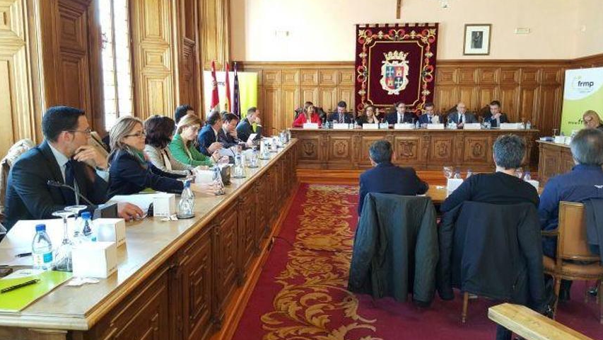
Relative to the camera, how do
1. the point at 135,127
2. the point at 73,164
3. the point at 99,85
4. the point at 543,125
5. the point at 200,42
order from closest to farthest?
1. the point at 73,164
2. the point at 135,127
3. the point at 99,85
4. the point at 200,42
5. the point at 543,125

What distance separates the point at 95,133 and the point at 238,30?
705 cm

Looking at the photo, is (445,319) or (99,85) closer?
(445,319)

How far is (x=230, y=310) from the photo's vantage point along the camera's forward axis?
3.07 meters

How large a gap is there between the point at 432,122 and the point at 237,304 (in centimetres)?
740

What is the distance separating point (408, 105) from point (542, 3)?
3622mm

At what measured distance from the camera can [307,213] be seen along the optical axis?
20.1ft

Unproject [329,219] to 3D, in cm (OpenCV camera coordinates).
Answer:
(35, 62, 585)

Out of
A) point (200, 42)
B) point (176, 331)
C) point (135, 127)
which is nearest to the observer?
point (176, 331)

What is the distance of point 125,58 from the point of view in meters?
6.26

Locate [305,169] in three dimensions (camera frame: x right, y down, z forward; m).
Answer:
(0.08, -0.01, 9.30)

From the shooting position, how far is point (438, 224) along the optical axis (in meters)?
3.22

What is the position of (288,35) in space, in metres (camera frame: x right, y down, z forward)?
(-0.31, -3.13, 10.86)

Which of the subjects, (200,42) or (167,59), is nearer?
(167,59)

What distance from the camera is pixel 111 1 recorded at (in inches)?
231

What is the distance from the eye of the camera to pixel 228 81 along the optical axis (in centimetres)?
929

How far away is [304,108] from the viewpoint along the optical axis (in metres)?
10.4

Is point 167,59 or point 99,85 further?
point 167,59

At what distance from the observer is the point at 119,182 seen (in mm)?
2849

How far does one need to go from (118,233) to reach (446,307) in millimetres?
2430

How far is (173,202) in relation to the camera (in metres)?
2.48

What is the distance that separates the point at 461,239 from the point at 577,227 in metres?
0.71

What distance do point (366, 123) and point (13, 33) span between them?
276 inches
